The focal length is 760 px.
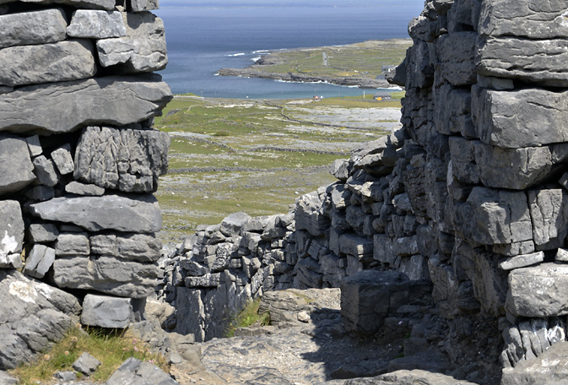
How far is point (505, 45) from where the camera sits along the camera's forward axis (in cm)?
998

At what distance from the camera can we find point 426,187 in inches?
630

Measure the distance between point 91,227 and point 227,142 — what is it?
6772 centimetres

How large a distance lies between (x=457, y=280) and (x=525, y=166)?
3.85m

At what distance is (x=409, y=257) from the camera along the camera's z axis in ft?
58.7

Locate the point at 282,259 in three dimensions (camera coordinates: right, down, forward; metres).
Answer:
(-0.05, 2.04, 23.16)

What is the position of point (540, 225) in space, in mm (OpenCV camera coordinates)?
(3603, 455, 10664)

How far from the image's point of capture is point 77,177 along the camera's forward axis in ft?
32.5

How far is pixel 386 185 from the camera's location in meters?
19.2

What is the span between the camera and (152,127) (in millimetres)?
10627

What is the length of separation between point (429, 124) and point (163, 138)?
335 inches

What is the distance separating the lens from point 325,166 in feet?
209

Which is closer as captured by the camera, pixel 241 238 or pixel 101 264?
pixel 101 264

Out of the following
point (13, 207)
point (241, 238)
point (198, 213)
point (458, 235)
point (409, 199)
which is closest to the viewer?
point (13, 207)

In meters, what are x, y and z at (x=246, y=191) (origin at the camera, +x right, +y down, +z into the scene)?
(-2.69, -0.10, 53.80)

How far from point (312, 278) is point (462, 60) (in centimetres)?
1079

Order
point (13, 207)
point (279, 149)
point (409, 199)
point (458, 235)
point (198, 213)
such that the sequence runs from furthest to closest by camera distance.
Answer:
point (279, 149) → point (198, 213) → point (409, 199) → point (458, 235) → point (13, 207)

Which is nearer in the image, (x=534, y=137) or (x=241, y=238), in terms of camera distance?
(x=534, y=137)

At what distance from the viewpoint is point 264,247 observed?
23.7 m

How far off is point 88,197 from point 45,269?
3.52 feet

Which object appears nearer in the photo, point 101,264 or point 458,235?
point 101,264

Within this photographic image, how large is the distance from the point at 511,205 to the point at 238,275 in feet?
47.9

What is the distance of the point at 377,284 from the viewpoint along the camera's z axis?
1595cm
